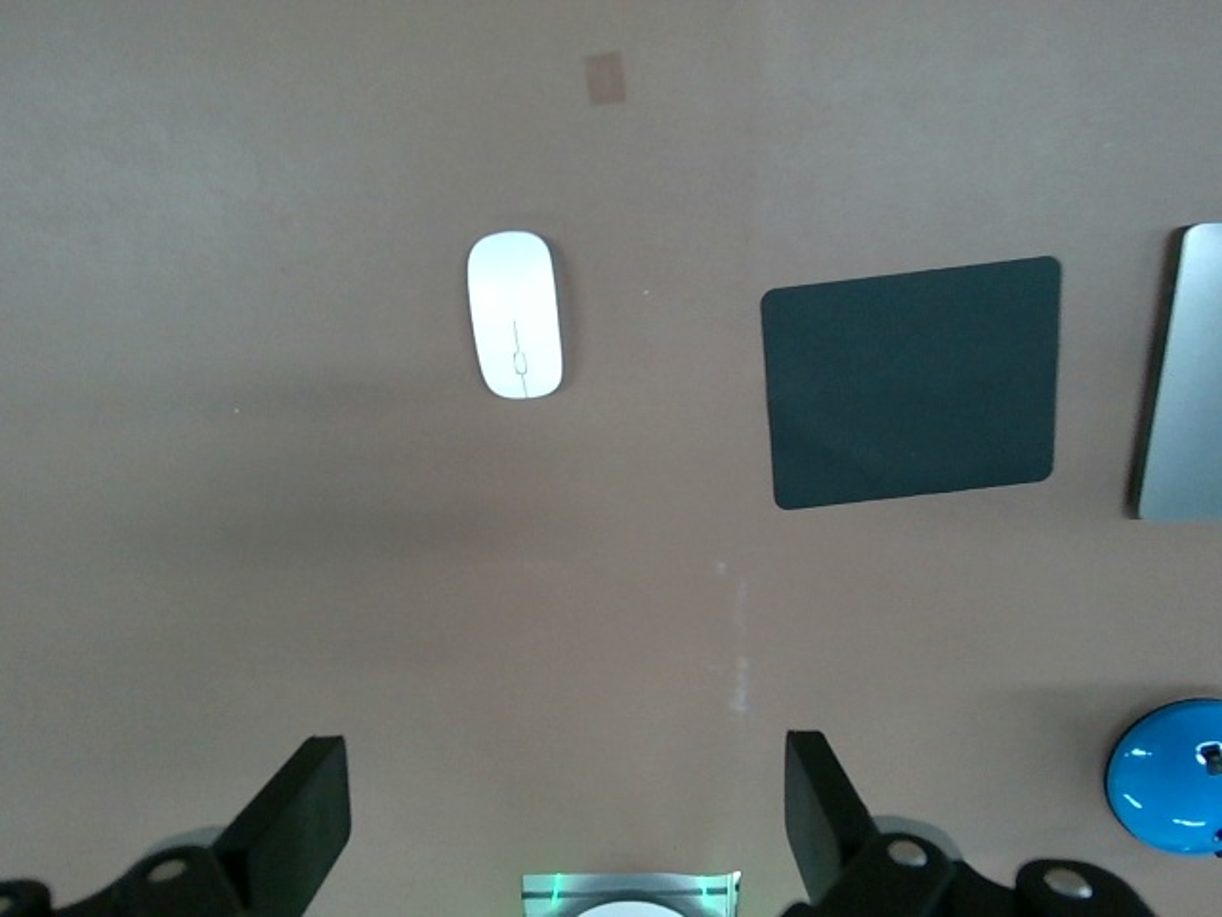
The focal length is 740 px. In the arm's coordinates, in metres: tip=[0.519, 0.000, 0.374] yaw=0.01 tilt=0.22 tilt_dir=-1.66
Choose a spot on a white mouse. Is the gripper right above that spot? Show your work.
White mouse: pixel (510, 277)
Going straight down, the gripper lands at: (613, 389)
Offset right in the image: about -0.068 m
Offset up in the image: about 0.080 m
Image right, in the arm's axes = (cos(yaw), sin(yaw)) = (cos(0.01), sin(0.01)) = (1.000, 0.010)
Image up, in the arm's axes = (-sin(yaw), cos(yaw)) = (-0.010, 1.000)
Move = offset right * image right + offset up * image up = -0.068 * (1.000, 0.010) + 0.080 * (-0.010, 1.000) = (-0.069, 0.079) m
New position = tip + move = (0.519, 0.000) + (-0.069, 0.079) = (0.450, 0.079) m
Length of the move = sqrt((-0.069)^2 + 0.079^2) = 0.105 m
Lined up (within 0.02 m)? 0.105 >= 0.02, so no
